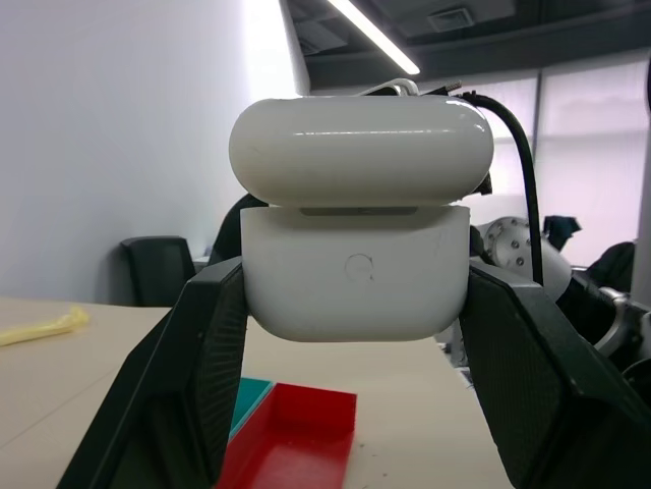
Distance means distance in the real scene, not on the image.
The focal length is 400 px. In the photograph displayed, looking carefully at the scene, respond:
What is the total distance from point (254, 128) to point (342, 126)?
1.6cm

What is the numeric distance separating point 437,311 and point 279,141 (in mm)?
48

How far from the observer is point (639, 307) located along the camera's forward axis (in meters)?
0.296

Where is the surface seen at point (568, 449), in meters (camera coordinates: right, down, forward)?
(0.040, 0.033, 0.064)

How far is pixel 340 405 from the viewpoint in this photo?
1.207 feet

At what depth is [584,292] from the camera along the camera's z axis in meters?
0.292

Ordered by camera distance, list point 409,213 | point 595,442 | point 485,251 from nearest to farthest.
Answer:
point 595,442 < point 409,213 < point 485,251

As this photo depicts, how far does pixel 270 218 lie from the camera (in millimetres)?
86

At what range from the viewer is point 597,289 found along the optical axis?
0.302 m

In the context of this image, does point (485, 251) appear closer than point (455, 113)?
No

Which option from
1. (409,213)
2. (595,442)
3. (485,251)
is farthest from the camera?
(485,251)

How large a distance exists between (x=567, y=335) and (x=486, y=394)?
0.023 m

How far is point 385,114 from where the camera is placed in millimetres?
74

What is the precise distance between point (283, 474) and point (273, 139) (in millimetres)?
313

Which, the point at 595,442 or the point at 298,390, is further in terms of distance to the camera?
the point at 298,390

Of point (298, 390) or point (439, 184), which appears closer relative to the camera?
point (439, 184)

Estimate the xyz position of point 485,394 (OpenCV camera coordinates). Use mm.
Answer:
(32, 30, 80)

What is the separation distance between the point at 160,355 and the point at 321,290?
0.116 ft

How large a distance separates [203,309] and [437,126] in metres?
0.053

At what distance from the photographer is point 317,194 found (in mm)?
77

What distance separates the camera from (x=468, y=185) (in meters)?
0.076

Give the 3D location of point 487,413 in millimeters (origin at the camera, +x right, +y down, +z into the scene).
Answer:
(32, 33, 79)

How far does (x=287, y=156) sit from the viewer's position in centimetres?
7.3
